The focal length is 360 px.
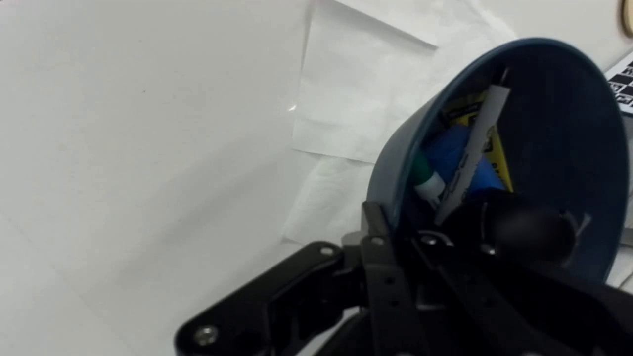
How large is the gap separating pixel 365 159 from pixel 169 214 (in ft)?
0.52

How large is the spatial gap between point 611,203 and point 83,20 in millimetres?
332

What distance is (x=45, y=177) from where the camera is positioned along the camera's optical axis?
22.2 centimetres

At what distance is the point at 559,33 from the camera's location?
1.291ft

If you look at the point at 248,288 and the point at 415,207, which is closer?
the point at 248,288

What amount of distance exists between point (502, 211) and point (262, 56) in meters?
0.20

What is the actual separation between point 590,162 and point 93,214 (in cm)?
30.2

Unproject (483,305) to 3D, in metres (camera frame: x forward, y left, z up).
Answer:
(0.088, -0.040, -0.031)

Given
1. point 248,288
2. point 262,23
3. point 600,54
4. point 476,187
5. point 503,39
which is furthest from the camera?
point 600,54

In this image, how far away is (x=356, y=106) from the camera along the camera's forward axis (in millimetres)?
302

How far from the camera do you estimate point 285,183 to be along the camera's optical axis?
283mm

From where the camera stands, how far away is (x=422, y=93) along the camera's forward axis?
325mm

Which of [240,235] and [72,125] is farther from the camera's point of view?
[240,235]

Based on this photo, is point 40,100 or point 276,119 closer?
point 40,100

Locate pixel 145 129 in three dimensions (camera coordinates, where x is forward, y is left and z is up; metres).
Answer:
(0.242, 0.115, 0.034)

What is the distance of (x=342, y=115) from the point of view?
0.30 m

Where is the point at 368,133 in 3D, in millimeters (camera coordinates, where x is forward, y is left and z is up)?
(308, -42, 39)

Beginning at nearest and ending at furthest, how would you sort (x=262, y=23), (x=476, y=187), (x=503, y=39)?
1. (x=476, y=187)
2. (x=262, y=23)
3. (x=503, y=39)

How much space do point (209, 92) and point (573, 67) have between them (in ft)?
0.70

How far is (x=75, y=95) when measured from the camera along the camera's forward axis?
0.23 meters

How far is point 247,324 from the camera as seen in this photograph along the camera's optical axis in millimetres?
89

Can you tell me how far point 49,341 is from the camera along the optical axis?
0.23 m

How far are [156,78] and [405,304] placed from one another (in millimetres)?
224
